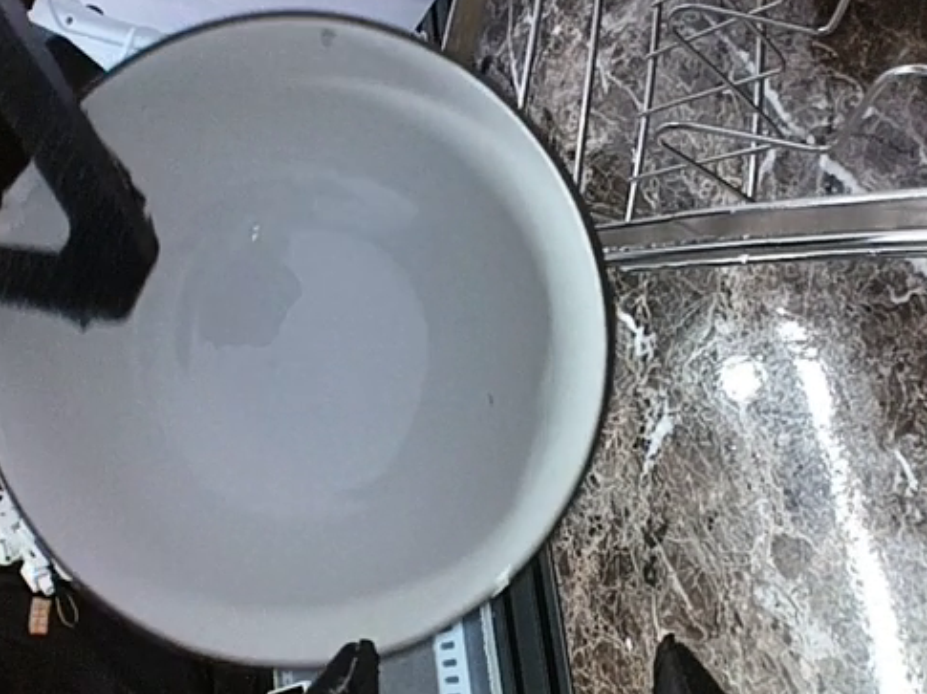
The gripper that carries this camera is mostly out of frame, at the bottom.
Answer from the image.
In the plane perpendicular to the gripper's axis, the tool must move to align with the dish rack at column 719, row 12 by 9.4 centimeters to the right and 11.0 centimeters up.
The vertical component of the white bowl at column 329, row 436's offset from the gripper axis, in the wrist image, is 1.6 centimeters up.
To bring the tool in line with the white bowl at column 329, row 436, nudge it left.
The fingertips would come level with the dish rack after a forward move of 24.7 centimeters.
